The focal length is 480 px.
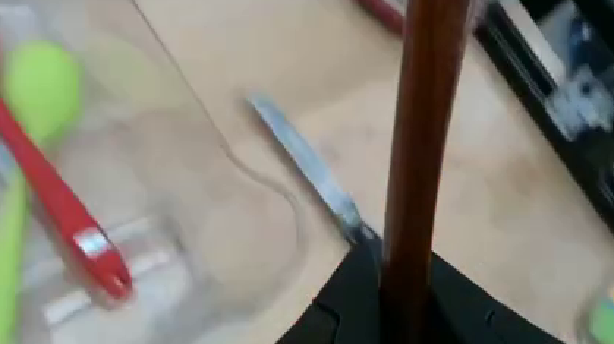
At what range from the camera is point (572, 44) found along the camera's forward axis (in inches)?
31.14

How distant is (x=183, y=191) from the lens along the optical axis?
12.07 inches

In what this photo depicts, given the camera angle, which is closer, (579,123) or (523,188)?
(523,188)

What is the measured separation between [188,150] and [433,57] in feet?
0.90

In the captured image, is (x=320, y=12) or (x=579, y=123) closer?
(x=320, y=12)

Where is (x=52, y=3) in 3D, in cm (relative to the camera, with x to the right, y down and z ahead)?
(-16.2, -10.7, 31.6)

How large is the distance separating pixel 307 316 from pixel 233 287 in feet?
0.77

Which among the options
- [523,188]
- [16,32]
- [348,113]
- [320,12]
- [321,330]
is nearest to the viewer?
[321,330]

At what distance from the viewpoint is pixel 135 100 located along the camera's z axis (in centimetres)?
31.6

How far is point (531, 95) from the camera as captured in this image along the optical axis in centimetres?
56.2

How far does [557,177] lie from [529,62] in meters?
0.15

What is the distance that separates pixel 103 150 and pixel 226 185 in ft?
0.25

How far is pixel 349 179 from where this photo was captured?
1.241 ft

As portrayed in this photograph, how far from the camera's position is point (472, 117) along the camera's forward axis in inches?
19.70

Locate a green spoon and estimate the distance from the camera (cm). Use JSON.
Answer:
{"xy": [22, 189], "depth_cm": 25.1}

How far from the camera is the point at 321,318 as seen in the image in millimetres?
71

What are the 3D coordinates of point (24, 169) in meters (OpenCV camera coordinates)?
(-0.142, -0.001, 0.250)

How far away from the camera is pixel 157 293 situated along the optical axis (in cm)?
27.3
